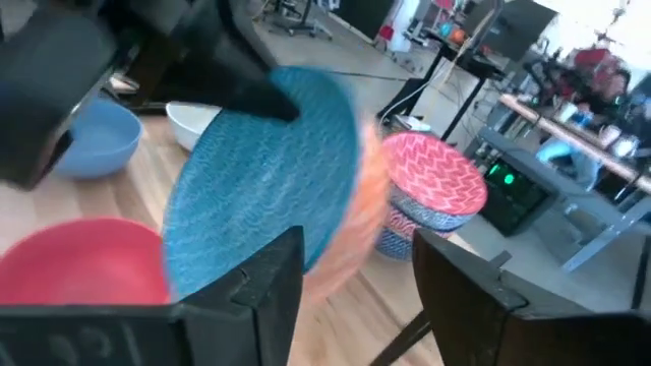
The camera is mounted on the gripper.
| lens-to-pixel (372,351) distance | 18.3 in |
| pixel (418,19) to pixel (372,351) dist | 157.9 in |
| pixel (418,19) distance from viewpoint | 147.2 in |
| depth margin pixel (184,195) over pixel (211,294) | 5.4 in |
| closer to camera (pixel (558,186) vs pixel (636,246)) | Pixel (558,186) |
